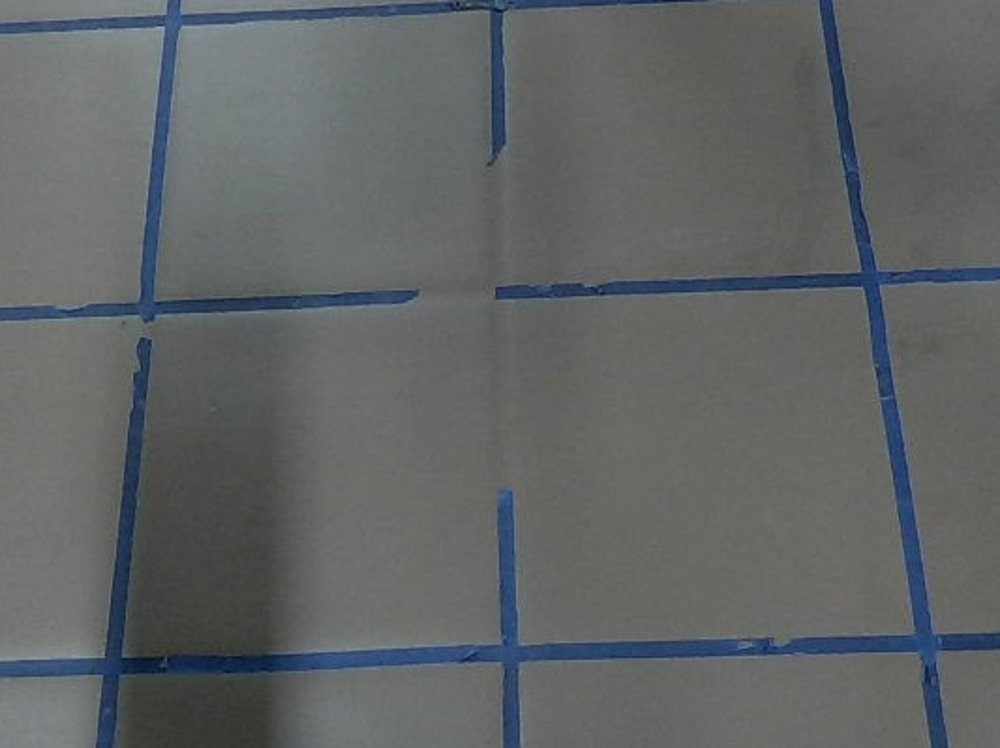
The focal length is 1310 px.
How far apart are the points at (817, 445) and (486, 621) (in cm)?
23.6
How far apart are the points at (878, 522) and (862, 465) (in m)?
0.037
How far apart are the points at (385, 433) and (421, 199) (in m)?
0.174
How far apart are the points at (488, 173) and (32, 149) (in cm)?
33.3
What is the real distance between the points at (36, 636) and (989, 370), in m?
0.620
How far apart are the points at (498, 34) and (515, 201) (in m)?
0.142
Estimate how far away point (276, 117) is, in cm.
95.2
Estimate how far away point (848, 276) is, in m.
0.873
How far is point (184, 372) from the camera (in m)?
0.871
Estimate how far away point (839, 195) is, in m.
0.900
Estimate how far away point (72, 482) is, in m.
0.847
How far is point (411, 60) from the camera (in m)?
0.962
